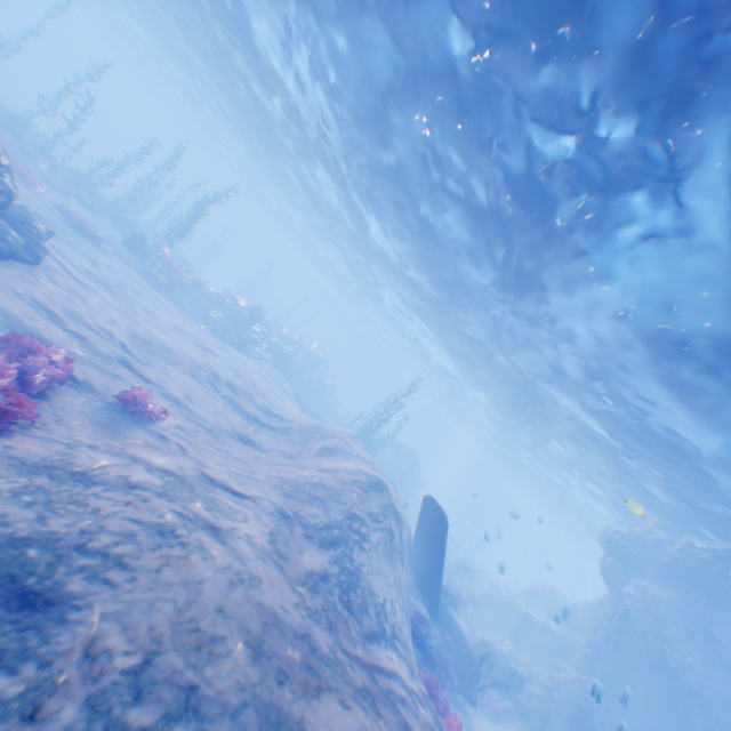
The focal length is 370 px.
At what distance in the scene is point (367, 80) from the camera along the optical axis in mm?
13484

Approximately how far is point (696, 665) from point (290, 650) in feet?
73.3

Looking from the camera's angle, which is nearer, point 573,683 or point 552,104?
point 552,104

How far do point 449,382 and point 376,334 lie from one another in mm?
18846

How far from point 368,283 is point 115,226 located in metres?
21.0

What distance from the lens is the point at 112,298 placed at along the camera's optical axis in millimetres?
14406

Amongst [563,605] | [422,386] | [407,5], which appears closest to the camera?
[407,5]

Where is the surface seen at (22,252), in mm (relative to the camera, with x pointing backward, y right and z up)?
(-10219, -9596, 3145)

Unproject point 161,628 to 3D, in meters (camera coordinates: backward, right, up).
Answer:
(-3.77, -2.10, -2.72)

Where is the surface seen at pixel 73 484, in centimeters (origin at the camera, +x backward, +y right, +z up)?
(-519, -415, -170)

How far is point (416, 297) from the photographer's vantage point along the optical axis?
91.2ft

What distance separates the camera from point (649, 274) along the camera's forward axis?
399 inches

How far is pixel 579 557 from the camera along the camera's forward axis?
63.3 m

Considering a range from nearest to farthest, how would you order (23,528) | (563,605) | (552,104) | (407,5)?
(23,528) < (552,104) < (407,5) < (563,605)

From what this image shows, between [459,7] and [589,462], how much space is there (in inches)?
1001

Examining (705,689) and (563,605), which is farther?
(705,689)

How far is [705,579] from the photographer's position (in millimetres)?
17266

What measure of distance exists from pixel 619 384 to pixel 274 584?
15503mm

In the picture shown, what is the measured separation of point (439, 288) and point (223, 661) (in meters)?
21.5

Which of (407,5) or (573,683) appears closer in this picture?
(407,5)

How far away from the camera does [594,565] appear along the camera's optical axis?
5681 centimetres

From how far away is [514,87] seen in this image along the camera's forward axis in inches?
362

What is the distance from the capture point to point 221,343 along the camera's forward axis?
21.1 m
